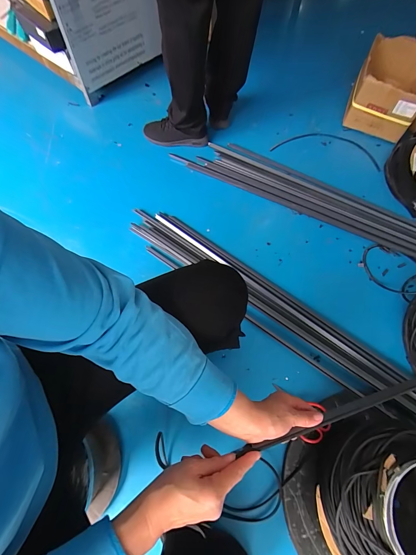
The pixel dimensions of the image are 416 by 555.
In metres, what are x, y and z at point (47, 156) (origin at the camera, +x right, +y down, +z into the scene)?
(-0.590, -0.441, 1.106)

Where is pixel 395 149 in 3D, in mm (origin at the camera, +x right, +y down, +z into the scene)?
(791, -534, 1171)

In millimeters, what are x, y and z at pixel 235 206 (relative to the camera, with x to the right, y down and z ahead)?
(106, -261, 1055)

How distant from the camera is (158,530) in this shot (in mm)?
284

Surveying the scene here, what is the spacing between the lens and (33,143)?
1.15 m

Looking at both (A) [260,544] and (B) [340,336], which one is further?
(B) [340,336]

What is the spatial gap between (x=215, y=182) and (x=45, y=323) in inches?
37.45

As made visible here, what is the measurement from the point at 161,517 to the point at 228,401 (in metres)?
0.14

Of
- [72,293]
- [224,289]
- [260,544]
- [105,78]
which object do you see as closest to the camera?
[72,293]

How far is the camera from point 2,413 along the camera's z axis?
0.789 feet

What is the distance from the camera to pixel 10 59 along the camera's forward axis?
1310 millimetres

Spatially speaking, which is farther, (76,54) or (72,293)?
(76,54)

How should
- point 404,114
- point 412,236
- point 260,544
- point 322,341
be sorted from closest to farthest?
1. point 260,544
2. point 322,341
3. point 412,236
4. point 404,114

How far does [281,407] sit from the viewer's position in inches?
14.33

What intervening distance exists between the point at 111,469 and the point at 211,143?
3.750 ft

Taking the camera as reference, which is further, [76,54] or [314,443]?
[76,54]

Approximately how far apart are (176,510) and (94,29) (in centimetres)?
139.5

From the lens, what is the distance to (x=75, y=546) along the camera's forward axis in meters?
0.27

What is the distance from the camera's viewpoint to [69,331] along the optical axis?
278mm

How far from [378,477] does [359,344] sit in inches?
14.66

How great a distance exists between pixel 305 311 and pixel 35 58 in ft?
4.81

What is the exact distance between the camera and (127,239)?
3.184ft

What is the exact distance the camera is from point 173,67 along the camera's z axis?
38.18 inches
